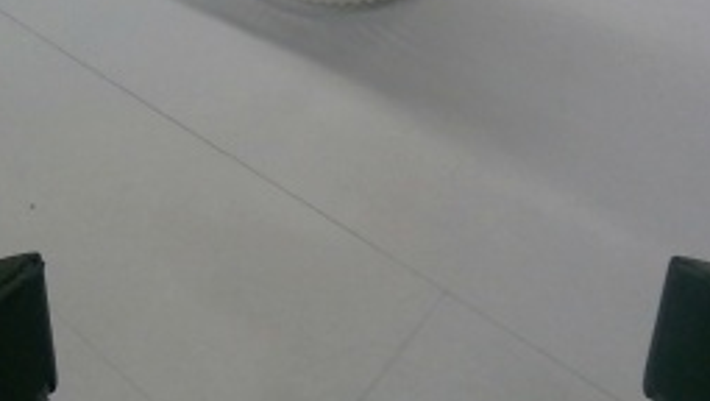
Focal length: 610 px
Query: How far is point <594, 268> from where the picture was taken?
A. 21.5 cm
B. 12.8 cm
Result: A
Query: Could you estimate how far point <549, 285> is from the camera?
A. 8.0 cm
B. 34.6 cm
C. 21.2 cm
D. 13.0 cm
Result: C
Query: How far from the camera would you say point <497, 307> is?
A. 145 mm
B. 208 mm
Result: B
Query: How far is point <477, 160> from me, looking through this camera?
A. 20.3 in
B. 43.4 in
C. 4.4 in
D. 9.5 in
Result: D
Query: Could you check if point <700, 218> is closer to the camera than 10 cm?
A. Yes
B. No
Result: B
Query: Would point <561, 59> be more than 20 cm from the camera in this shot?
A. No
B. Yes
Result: B
